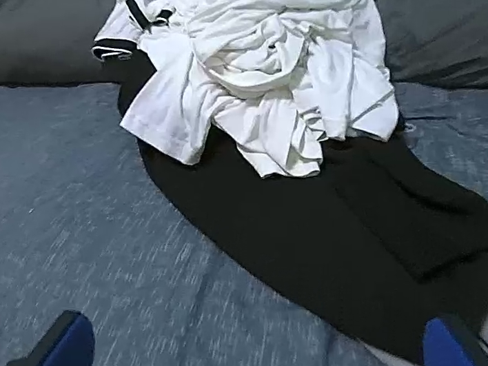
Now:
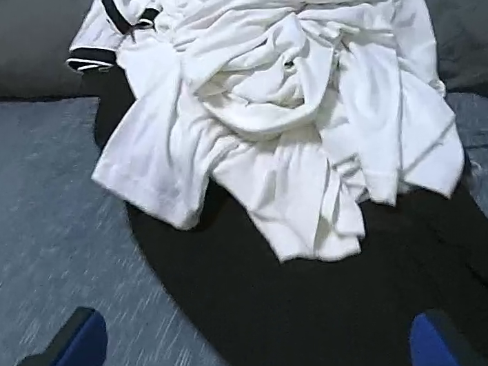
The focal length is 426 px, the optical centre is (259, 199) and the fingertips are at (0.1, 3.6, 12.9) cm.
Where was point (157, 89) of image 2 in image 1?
[174, 63]
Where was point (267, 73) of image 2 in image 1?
[256, 52]
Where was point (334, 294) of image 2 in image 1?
[300, 197]
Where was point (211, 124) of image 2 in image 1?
[214, 87]
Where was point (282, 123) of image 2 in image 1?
[265, 82]
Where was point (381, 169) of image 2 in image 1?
[334, 116]
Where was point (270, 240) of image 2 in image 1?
[254, 164]
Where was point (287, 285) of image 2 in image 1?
[266, 193]
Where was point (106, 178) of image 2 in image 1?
[130, 126]
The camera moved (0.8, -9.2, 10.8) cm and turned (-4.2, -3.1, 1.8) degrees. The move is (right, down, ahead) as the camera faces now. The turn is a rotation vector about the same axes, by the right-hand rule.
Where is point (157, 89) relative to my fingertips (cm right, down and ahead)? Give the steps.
Match in image 1: (174, 63)
Lens distortion: too large to triangulate
Depth by eye ≈ 34.5 cm
Right of the camera ≈ -8.7 cm
Down from the camera ≈ -9.3 cm
From the fingertips = (right, down, depth) − fingertips = (-8.7, -9.3, 34.5) − (0.1, 3.6, 12.9) = (-8.8, -12.9, 21.6) cm
Between the fingers? no
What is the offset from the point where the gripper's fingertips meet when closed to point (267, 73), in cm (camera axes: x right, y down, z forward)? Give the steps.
Match in image 1: (256, 52)
Lens distortion: too large to triangulate
Depth by eye ≈ 30.7 cm
Right of the camera ≈ 0.6 cm
Down from the camera ≈ -9.4 cm
From the fingertips = (right, down, depth) − fingertips = (0.6, -9.4, 30.7) − (0.1, 3.6, 12.9) = (0.5, -13.0, 17.8) cm
Between the fingers? no
